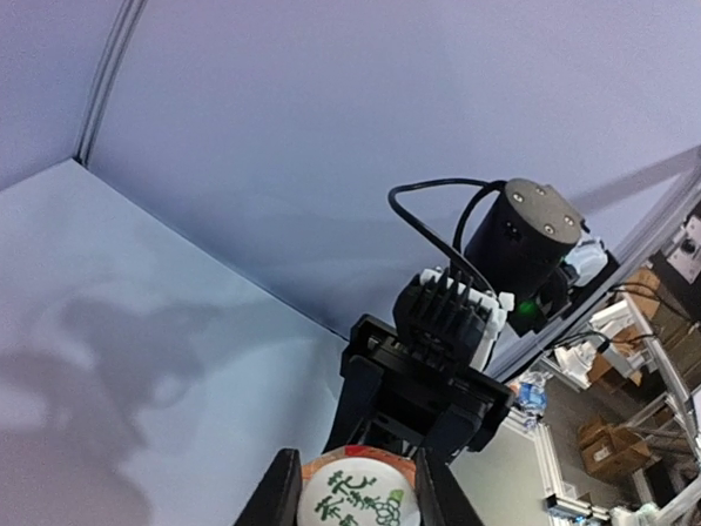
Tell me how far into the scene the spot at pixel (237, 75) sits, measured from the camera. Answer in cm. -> ~60.3 centimeters.
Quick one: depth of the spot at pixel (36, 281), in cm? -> ~44.0 centimeters.
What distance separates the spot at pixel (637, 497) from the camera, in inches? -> ~89.0 inches.
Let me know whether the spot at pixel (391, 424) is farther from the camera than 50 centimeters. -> No.
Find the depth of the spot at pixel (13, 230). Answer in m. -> ~0.460 meters.
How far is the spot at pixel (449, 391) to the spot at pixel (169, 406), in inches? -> ~15.7 inches.
